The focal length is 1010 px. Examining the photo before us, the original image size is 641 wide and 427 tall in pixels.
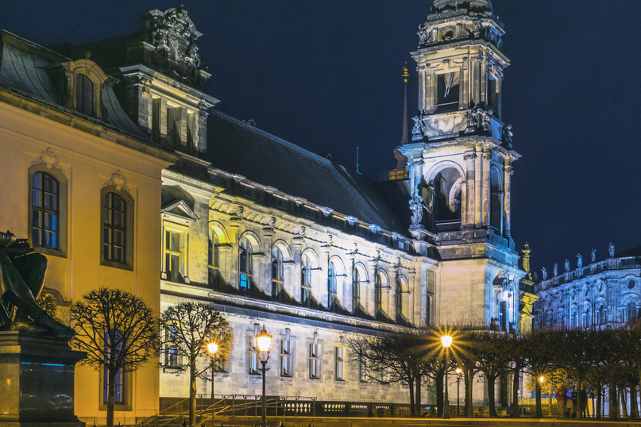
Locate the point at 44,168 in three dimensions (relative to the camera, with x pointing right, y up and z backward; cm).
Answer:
(-934, 152, -3478)

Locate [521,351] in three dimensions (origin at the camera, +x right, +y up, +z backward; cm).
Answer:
(1028, -705, -5147)

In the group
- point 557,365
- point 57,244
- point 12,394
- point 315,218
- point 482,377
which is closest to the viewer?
point 12,394

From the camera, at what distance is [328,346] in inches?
2447

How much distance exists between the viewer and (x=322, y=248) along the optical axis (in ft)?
211

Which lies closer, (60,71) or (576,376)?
(60,71)

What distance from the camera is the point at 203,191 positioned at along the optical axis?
5045 centimetres

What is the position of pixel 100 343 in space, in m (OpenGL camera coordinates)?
(-7.29, -4.32, -34.06)

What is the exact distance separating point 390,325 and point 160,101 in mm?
28549

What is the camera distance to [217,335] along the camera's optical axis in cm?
4259

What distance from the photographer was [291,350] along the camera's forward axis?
58253mm

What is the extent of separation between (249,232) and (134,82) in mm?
12738

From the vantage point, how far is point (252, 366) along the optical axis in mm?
52671

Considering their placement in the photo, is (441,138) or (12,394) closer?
(12,394)

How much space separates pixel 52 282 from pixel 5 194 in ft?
11.1

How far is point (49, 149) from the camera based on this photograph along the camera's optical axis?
3499cm

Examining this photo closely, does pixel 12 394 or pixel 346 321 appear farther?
pixel 346 321

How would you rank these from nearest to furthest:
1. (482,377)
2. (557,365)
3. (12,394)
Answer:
(12,394), (557,365), (482,377)

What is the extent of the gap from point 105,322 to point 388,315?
134 feet

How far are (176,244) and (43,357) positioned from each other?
41.5m

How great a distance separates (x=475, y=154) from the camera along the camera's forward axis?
7673cm

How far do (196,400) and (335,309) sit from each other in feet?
68.7

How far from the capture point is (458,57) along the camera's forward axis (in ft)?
257
